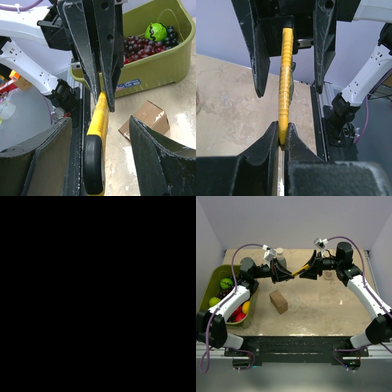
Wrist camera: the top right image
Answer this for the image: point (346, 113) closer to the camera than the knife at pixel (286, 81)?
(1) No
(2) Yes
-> (1)
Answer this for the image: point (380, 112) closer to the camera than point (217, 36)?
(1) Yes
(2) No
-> (2)
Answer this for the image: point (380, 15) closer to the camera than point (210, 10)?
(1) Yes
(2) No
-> (1)
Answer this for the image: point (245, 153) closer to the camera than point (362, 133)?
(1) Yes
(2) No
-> (1)
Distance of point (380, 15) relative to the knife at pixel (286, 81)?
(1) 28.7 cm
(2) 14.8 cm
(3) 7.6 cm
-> (1)
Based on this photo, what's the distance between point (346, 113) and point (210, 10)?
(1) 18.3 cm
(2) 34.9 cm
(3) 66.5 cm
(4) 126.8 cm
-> (3)
